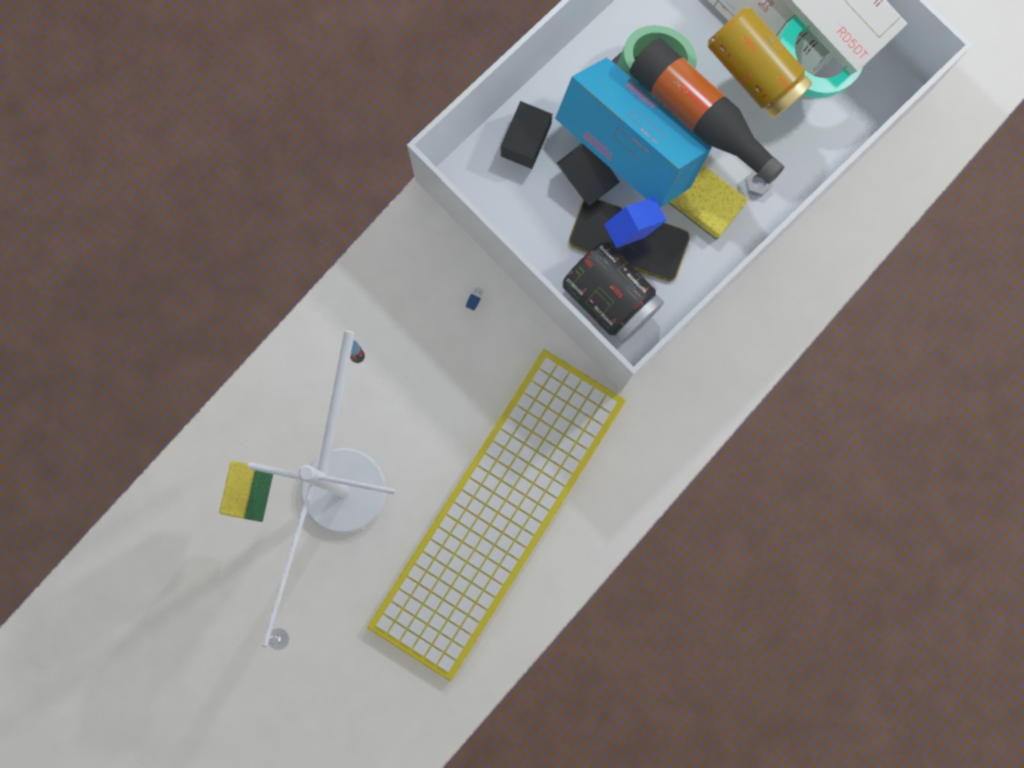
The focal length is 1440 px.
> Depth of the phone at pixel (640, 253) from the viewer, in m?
1.9 meters
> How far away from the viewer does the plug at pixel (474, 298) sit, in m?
1.9 meters
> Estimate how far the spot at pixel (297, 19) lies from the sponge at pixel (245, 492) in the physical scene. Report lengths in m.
1.2 meters
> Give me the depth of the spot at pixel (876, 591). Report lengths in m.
2.5 meters
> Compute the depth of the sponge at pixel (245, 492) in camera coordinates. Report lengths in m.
1.7 meters
